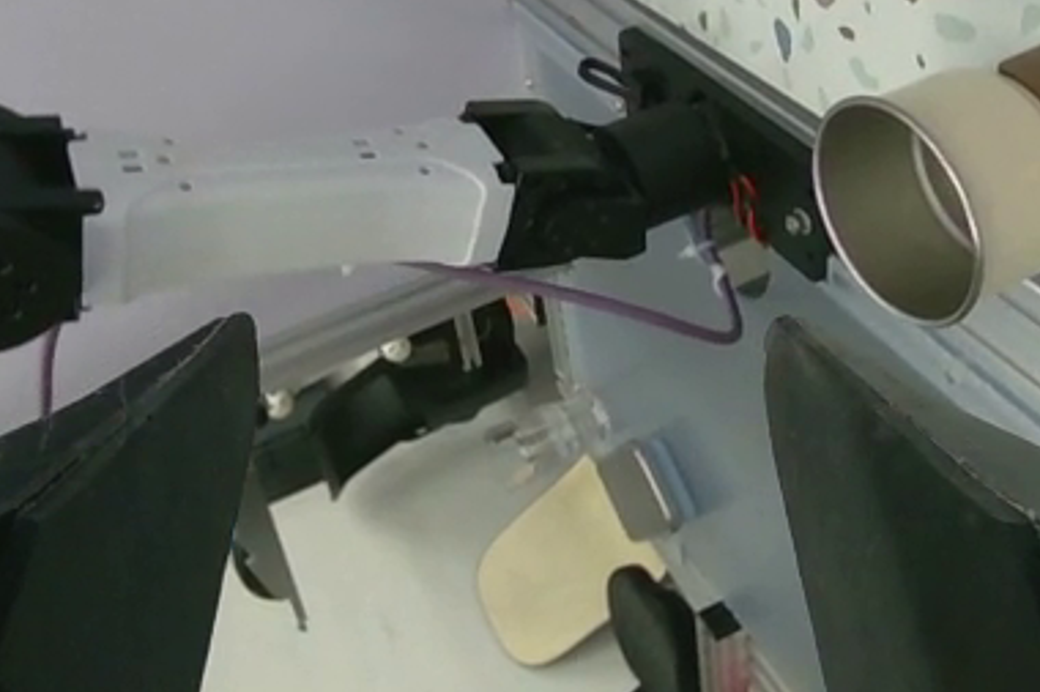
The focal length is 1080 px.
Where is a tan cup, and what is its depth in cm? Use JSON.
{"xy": [956, 181], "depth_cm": 30.6}
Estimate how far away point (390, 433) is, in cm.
292.4
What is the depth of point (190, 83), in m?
0.77
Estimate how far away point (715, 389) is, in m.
0.74
